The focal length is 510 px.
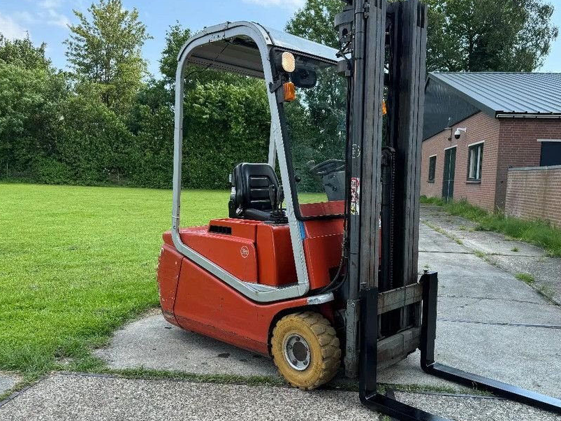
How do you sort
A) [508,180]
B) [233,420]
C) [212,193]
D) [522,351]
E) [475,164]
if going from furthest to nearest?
1. [212,193]
2. [475,164]
3. [508,180]
4. [522,351]
5. [233,420]

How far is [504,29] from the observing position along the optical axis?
4171 cm

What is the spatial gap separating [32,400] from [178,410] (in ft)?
3.15

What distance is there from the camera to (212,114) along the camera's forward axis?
26079 millimetres

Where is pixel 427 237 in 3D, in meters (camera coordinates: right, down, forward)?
(3.50, 0.64, 11.85)

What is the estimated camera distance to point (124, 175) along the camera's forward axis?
36.1 metres

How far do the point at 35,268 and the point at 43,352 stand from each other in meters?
3.81

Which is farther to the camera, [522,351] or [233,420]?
[522,351]

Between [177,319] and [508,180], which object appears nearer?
[177,319]

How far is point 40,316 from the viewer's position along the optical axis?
4999 mm

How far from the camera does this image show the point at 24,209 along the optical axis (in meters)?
16.2

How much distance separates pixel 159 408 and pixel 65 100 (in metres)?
40.9

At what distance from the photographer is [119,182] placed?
118 ft

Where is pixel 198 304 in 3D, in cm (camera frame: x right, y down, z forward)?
(-66, 76, 410)

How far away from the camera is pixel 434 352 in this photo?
13.1 ft

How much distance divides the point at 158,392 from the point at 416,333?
6.20 feet

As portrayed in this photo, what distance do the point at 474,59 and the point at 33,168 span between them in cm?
3629

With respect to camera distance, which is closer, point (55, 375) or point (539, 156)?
point (55, 375)

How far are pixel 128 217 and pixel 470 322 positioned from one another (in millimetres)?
11745

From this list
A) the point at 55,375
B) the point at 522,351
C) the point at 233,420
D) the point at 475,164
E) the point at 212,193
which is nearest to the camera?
the point at 233,420

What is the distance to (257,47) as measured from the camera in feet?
12.2

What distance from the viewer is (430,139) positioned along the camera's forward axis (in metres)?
25.7

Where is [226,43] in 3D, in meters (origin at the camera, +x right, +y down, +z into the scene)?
(-0.40, -1.25, 3.86)
